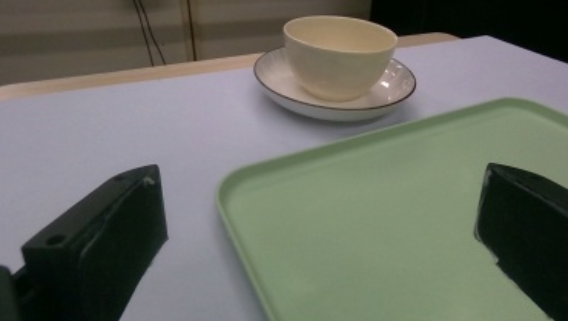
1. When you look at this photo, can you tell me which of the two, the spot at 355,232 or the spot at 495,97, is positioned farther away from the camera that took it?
the spot at 495,97
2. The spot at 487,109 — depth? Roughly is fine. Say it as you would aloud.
thirty-seven centimetres
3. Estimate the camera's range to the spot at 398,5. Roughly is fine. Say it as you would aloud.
one hundred thirty-one centimetres
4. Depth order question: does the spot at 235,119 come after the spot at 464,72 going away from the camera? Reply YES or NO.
NO
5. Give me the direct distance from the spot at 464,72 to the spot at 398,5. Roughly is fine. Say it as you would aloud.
ninety-nine centimetres
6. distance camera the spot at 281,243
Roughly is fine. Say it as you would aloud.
twenty-two centimetres
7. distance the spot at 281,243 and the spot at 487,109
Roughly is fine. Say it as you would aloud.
thirty centimetres
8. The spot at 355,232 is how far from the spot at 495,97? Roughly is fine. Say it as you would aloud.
thirty-one centimetres
